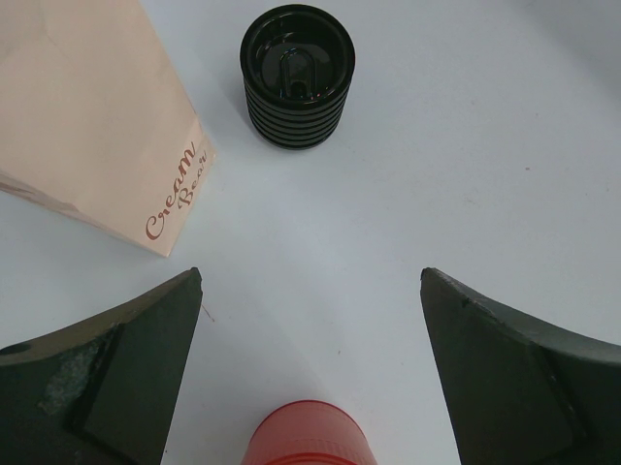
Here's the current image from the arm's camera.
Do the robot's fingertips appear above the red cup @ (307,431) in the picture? yes
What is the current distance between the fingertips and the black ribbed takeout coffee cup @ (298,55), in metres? 0.233 metres
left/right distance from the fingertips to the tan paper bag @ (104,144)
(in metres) 0.114 metres to the left
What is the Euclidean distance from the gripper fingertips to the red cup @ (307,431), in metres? 0.131 metres
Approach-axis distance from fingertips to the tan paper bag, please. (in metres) 0.091 metres
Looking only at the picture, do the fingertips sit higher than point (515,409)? yes
